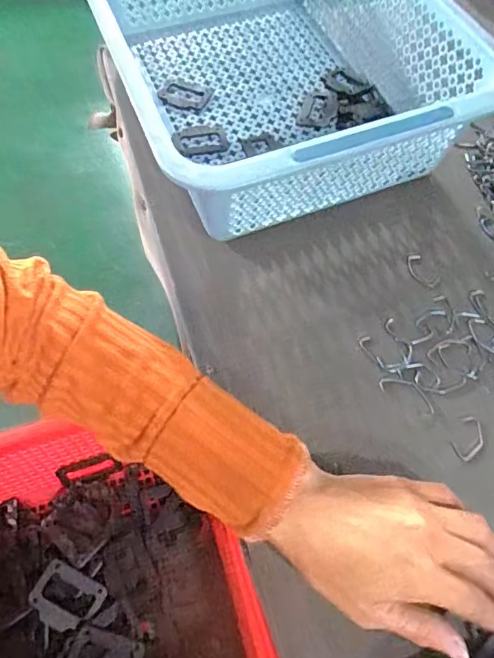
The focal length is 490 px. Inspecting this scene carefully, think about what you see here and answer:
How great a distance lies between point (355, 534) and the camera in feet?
0.899

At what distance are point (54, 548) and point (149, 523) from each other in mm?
76

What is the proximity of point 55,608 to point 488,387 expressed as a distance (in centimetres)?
37.5

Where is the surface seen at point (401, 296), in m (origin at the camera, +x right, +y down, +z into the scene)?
(0.132, -0.028, 0.406)

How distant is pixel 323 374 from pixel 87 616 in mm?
261

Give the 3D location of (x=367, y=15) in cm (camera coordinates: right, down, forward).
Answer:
(13.4, -34.9, 50.7)

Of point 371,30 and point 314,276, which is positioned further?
point 371,30

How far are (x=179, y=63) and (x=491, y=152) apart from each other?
356mm

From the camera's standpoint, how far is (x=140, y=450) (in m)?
0.294

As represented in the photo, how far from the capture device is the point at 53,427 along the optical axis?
0.379 meters

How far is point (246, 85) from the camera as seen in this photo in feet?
1.701

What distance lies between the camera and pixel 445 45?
413 mm

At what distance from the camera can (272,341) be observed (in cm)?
38.8

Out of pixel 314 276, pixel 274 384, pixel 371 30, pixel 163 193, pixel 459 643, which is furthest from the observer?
pixel 163 193

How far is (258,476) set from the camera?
280 mm

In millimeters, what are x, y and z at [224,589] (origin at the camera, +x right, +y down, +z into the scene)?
(-18, 218, 430)

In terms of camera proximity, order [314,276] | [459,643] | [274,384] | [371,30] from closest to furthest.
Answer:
[459,643] < [274,384] < [314,276] < [371,30]

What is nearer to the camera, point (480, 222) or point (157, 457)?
point (157, 457)

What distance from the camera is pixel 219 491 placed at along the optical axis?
0.284 m

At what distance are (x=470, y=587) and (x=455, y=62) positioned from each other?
0.410 meters

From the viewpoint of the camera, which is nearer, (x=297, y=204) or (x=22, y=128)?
(x=297, y=204)

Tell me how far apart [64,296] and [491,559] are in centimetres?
29.7

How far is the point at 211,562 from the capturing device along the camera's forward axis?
435mm
